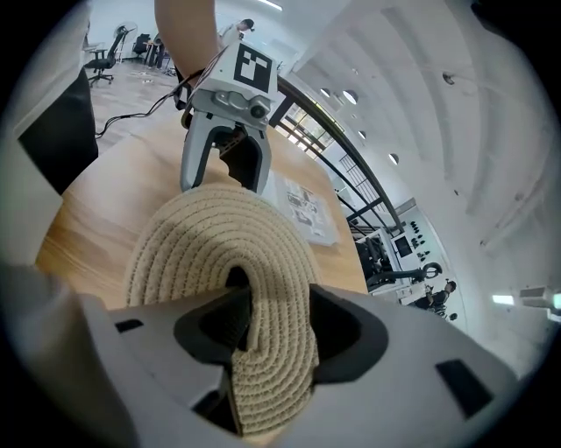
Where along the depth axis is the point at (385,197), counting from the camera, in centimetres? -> About 127.2cm.
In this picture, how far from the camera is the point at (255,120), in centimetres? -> About 14.8cm.
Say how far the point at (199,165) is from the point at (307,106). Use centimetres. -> About 88.7cm.
